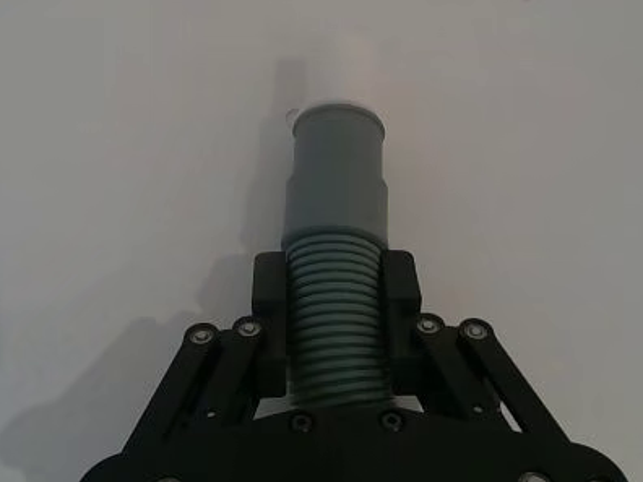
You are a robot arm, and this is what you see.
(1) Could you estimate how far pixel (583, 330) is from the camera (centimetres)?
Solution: approx. 16 cm
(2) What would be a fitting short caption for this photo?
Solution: A gripper holding a hose end
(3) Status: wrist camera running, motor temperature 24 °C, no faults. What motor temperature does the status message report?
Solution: 24 °C
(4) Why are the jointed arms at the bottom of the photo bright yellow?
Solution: They aren't yellow; they're black.
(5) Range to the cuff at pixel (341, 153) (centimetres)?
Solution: approx. 16 cm
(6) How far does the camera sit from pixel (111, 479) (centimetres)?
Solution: approx. 10 cm
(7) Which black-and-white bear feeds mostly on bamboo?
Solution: The giant panda
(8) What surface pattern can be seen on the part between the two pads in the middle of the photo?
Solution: It has a series of raised rings running around it.
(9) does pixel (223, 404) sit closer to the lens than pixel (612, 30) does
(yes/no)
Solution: yes
